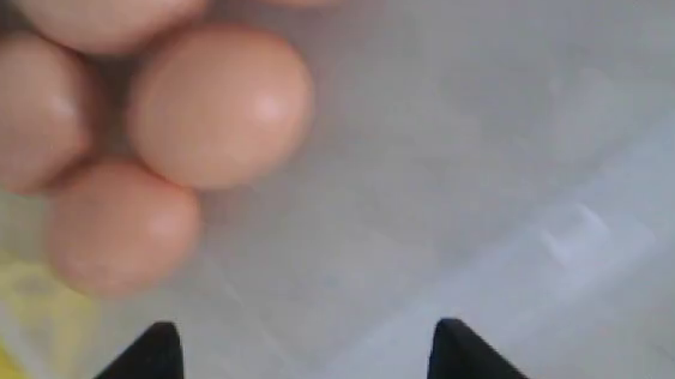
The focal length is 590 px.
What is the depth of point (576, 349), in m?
0.192
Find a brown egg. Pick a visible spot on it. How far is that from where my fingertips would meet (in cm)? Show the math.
Where the fingertips would meet: pixel (302, 363), depth ≈ 12.0 cm
Brown egg: pixel (220, 110), depth ≈ 16.9 cm
Ahead = object depth − fingertip depth = 16.9 − 12.0 = 4.9 cm
Right of the fingertips ≈ -2.4 cm
Down from the fingertips ≈ -5.9 cm
Straight-line distance = √(ahead² + right² + down²) = √(4.9² + (-2.4)² + (-5.9)²) = 8.0 cm
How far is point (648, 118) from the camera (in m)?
0.173
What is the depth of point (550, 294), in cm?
19.2
